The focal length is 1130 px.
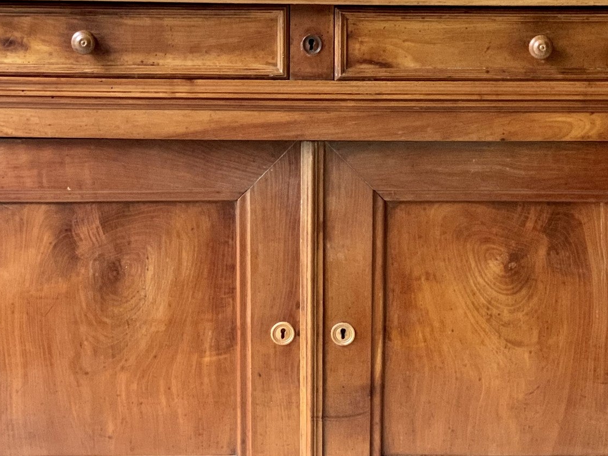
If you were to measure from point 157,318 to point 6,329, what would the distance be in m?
0.22

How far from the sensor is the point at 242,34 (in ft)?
5.06

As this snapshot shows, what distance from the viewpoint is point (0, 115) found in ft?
5.10

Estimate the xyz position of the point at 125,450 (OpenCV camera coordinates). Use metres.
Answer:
(-0.26, 0.33, 1.64)

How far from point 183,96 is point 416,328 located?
1.52 ft

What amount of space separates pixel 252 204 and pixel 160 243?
0.47 ft

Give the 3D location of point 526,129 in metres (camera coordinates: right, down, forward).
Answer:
(0.30, -0.14, 1.57)

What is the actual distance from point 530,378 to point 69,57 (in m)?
0.79

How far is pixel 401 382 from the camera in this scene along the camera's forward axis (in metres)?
1.64

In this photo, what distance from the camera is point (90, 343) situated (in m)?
1.62

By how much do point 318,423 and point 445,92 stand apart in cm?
50

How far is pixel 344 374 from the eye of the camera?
1.63m

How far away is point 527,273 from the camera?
1.62 m

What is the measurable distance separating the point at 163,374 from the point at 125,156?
0.32 m

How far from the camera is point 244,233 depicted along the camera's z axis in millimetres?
1605

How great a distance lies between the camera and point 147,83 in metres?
1.55

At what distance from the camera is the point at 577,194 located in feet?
5.23

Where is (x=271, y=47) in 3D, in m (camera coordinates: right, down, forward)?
(-0.04, -0.24, 1.55)
